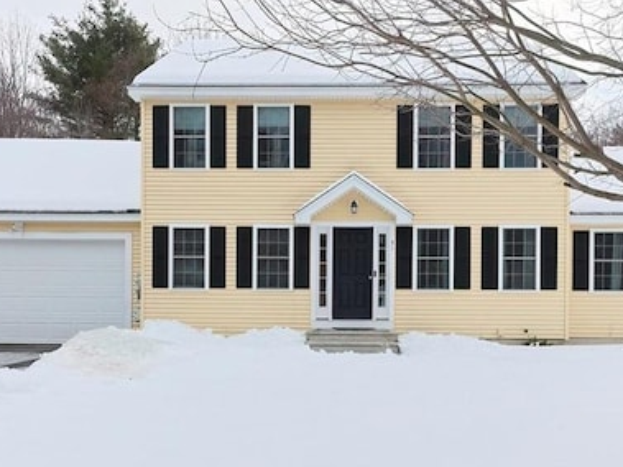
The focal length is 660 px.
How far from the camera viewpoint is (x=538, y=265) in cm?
1313

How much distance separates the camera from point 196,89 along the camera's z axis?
13291 millimetres

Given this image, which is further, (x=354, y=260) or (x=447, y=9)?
(x=354, y=260)

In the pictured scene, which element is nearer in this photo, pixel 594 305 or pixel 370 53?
pixel 370 53

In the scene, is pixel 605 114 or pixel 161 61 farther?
pixel 161 61

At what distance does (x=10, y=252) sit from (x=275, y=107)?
6.66m

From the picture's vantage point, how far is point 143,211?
13.7 metres

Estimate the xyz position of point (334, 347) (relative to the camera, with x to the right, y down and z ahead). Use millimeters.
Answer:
(425, 2073, 11969)

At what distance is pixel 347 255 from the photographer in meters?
13.2

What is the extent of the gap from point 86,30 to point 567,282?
811 inches

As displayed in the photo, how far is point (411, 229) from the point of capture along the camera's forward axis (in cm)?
1320

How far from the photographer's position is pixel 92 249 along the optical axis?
14.8 meters

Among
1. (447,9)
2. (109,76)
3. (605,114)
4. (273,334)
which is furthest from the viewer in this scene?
(109,76)

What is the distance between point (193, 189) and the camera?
13.6 m

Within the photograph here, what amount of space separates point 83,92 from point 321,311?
1664 cm

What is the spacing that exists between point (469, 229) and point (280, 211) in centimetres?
382

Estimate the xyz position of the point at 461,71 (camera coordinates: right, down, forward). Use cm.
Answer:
(267, -287, 1182)

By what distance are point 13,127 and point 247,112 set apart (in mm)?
17241

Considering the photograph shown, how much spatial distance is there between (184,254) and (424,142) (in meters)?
5.36

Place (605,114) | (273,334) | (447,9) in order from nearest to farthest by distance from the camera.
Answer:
1. (447,9)
2. (605,114)
3. (273,334)

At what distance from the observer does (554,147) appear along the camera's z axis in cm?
1136

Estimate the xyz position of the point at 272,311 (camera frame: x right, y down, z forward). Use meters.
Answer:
(-0.78, 1.57, 13.31)

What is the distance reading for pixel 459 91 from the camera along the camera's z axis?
4505 mm
